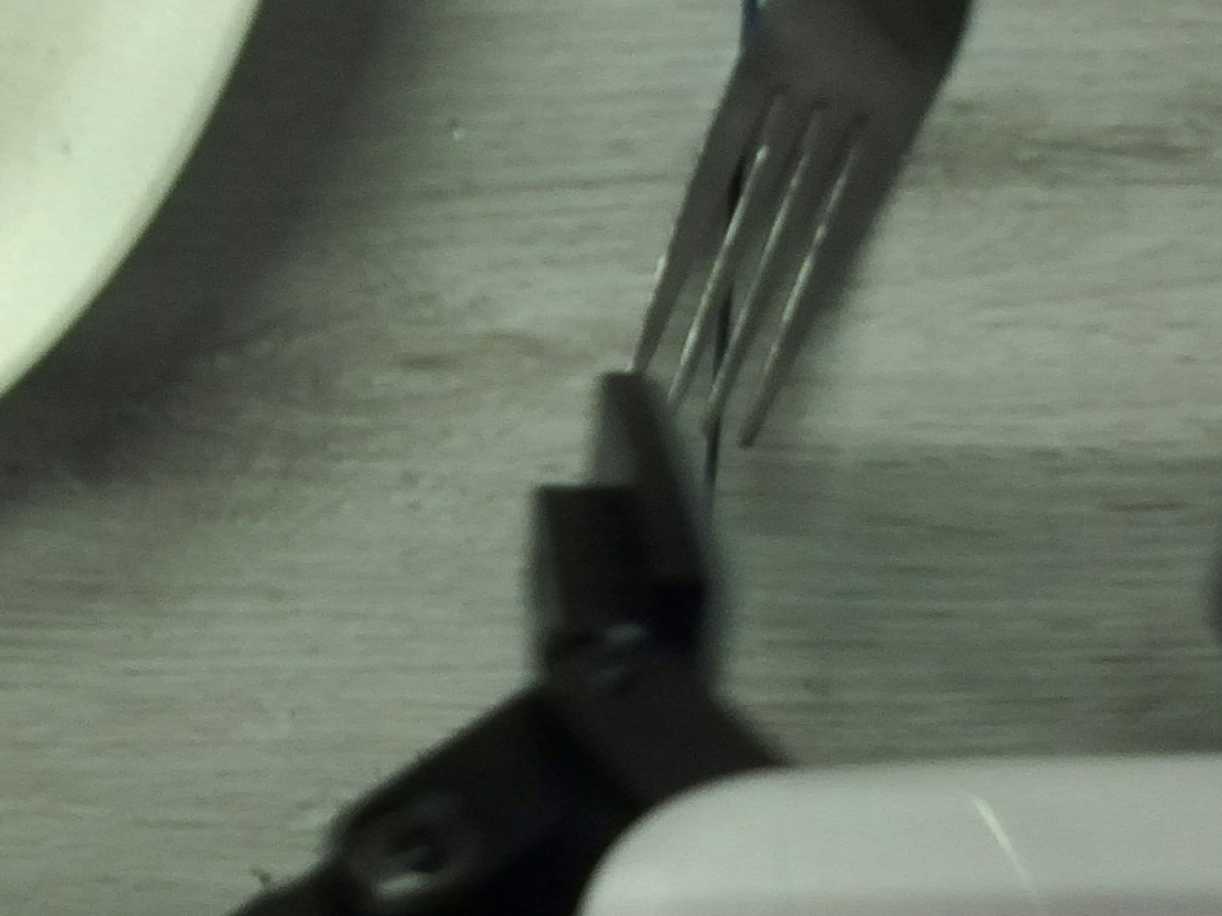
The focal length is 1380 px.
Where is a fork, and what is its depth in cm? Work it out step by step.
Position in the image: (866, 36)
Opposite edges: (735, 71), (908, 151)
Apparent size = √((908 − 735)² + (151 − 71)²) = 191 px
Physical size ≈ 2.5 cm
Depth = focal length × physical size / apparent size = 1380 × 2.5 / 191 = 18.1 cm
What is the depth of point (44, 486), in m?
0.202
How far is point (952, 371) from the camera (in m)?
0.189
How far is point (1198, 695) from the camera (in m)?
0.217
